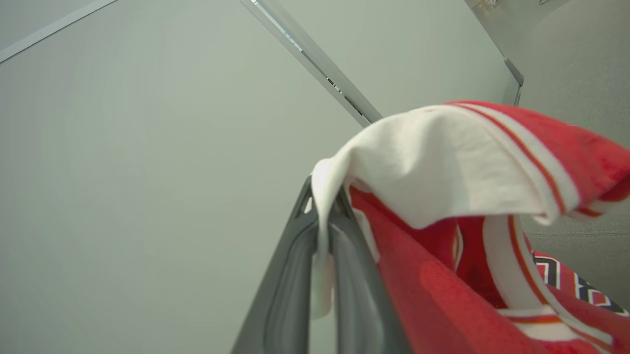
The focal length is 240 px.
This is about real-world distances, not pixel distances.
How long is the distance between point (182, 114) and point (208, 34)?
211 millimetres

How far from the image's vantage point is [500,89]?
1010 mm

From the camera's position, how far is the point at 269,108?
0.555 meters

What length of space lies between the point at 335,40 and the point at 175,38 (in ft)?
1.349

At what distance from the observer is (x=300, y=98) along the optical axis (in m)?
0.598

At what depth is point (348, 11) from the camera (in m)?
0.722

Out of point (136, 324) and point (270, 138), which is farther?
point (270, 138)

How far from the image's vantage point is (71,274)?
34.8 cm

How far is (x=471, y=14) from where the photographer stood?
3.394 ft

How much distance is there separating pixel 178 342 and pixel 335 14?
0.868m

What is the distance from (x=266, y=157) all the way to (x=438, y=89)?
0.672 meters

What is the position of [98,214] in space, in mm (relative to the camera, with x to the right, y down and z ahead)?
(-360, 76, 381)

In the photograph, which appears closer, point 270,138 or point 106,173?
point 106,173

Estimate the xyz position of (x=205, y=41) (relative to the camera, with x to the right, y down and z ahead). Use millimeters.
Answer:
(-247, -288, 531)

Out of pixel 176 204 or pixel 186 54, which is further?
pixel 186 54

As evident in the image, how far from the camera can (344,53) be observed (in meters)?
0.685

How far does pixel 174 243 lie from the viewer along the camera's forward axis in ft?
1.363

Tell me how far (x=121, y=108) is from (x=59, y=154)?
124 mm

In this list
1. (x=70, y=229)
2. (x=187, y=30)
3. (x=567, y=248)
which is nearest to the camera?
(x=70, y=229)

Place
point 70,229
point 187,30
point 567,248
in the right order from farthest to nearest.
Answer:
point 187,30 → point 567,248 → point 70,229

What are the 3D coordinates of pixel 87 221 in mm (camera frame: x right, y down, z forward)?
(-372, 86, 373)

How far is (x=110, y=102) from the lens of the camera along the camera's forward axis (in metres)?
0.427

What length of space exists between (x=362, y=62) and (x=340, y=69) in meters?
0.087
